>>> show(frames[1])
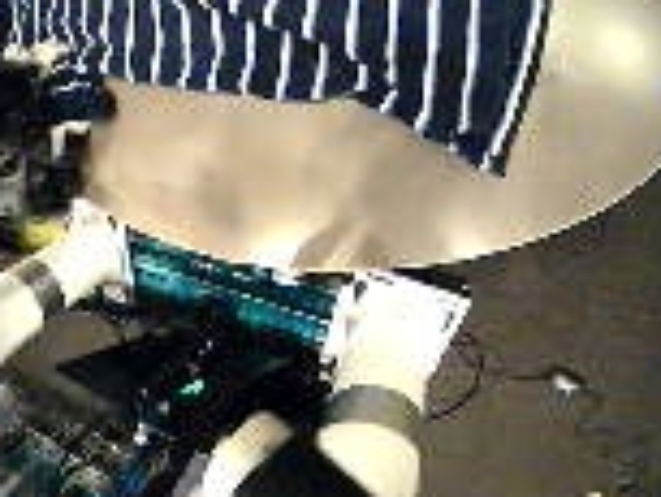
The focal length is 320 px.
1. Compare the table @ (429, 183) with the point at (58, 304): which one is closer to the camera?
the table @ (429, 183)
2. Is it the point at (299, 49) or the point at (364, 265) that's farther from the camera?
the point at (364, 265)
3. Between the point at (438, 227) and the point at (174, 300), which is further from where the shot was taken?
the point at (174, 300)
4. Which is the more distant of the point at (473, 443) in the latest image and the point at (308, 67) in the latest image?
the point at (473, 443) in the latest image
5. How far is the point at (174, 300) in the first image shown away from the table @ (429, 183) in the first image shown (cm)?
39.8cm
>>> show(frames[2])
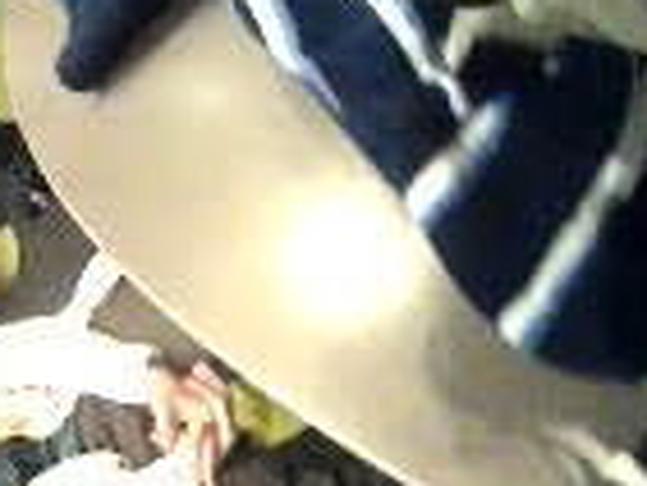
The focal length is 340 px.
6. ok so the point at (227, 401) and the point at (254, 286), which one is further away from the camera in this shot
the point at (227, 401)
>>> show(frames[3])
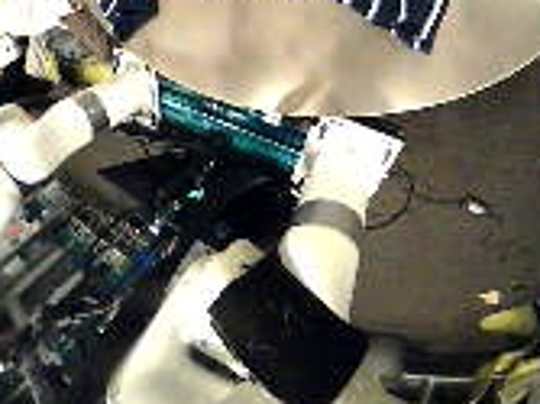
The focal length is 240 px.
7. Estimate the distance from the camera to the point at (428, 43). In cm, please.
18.6cm
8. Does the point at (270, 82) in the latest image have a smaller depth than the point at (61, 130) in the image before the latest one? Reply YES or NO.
NO
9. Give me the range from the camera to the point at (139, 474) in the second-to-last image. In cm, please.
38.7cm
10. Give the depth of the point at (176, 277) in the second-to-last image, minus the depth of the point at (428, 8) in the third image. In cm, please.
-4.1cm
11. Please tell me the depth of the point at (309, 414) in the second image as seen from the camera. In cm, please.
9.7cm
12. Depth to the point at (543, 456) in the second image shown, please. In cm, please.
7.0cm
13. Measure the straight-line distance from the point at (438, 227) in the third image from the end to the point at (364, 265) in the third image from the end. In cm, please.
7.3cm
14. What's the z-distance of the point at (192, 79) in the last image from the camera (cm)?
32.1cm
